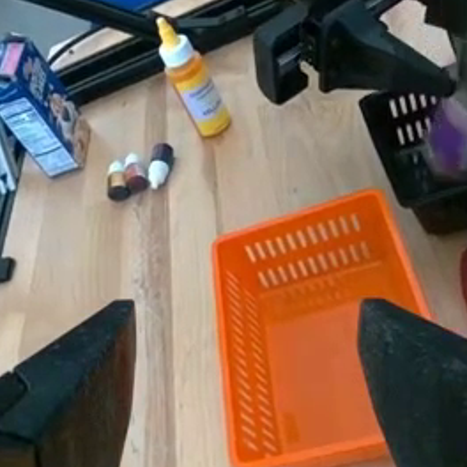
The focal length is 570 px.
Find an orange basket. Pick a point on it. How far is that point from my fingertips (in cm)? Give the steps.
Where the fingertips would meet: at (245, 323), depth ~ 10.9 cm
Orange basket: at (319, 259), depth ~ 38.1 cm
Forward = object depth - fingertip depth = 38.1 - 10.9 = 27.2 cm
Right of the fingertips ~ 7.5 cm
Down from the fingertips ~ 0.4 cm
Straight-line distance = sqrt(forward**2 + right**2 + down**2) = sqrt(27.2**2 + 7.5**2 + 0.4**2) = 28.2 cm
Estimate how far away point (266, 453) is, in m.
0.310
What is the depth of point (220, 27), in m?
0.623
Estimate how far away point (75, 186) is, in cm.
58.6
